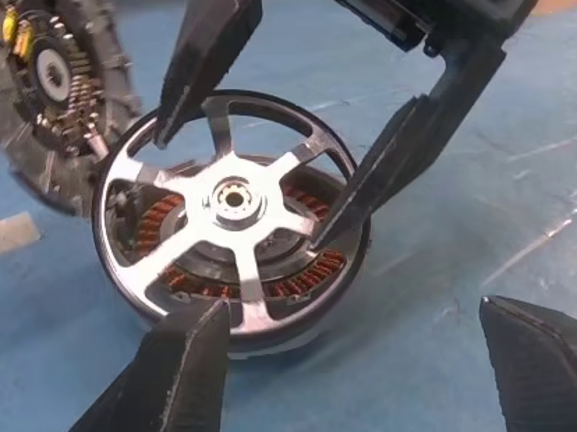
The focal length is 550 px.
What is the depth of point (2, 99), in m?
0.153
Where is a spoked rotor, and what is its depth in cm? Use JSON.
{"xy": [209, 230], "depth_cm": 16.5}
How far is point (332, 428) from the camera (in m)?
0.168
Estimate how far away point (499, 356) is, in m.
0.101
